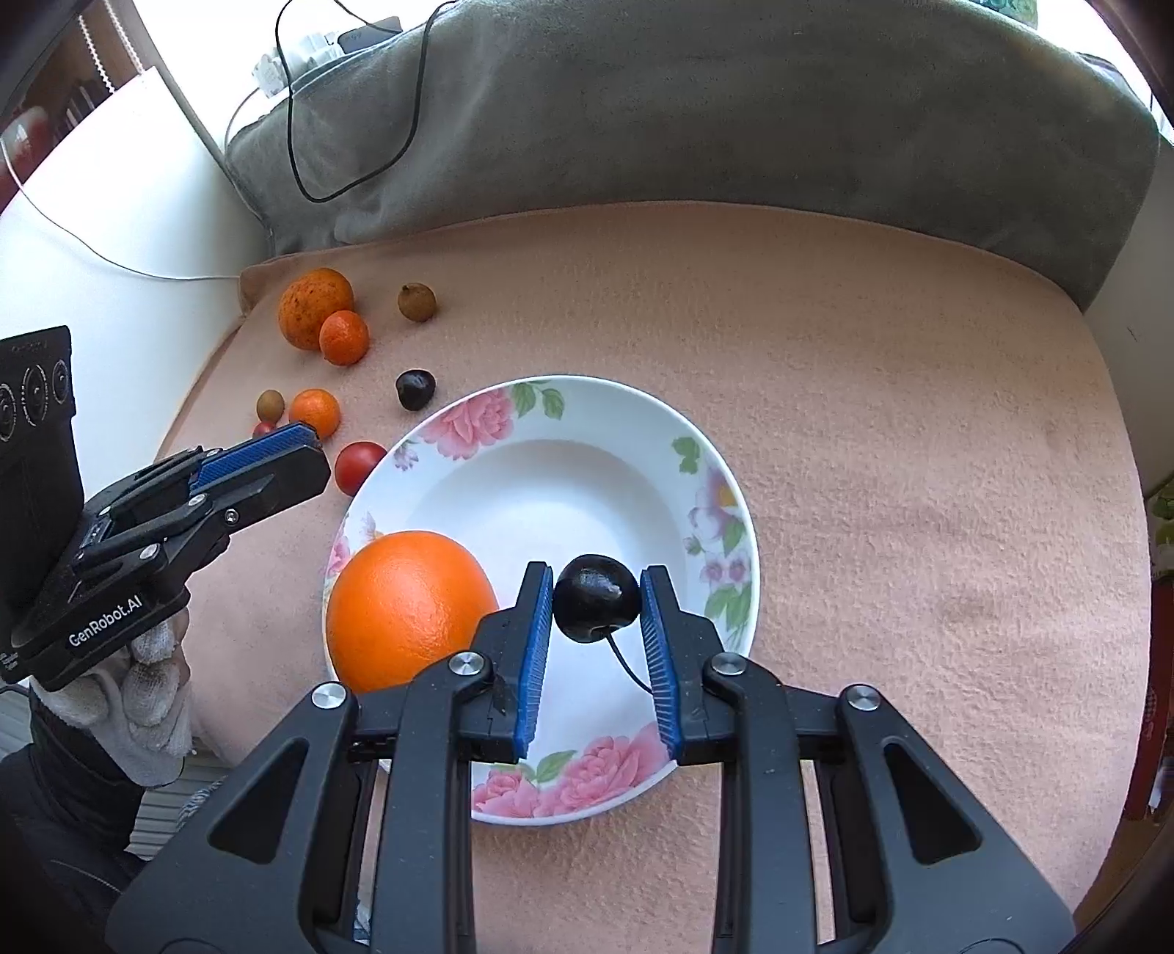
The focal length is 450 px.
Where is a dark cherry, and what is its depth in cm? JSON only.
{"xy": [596, 594], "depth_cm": 11.3}
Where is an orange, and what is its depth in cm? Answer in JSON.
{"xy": [409, 601], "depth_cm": 12.5}
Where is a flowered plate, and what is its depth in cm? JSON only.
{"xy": [536, 468], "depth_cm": 20.1}
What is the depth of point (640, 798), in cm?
12.9
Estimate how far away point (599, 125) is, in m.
0.219
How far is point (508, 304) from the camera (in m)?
0.280
